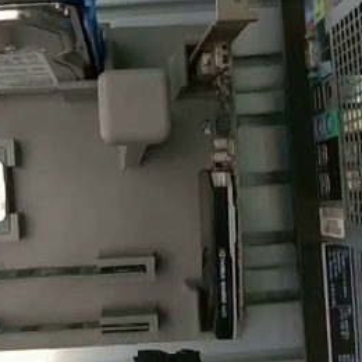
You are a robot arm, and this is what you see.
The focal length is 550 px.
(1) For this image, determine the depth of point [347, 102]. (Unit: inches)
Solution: 12.0 inches.
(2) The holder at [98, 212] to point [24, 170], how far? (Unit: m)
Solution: 0.055 metres.
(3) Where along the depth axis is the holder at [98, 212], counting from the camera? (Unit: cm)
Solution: 35.4 centimetres.
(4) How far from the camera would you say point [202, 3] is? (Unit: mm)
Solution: 374 millimetres.
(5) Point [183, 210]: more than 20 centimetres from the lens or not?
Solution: Yes.
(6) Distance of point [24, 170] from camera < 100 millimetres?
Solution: No.
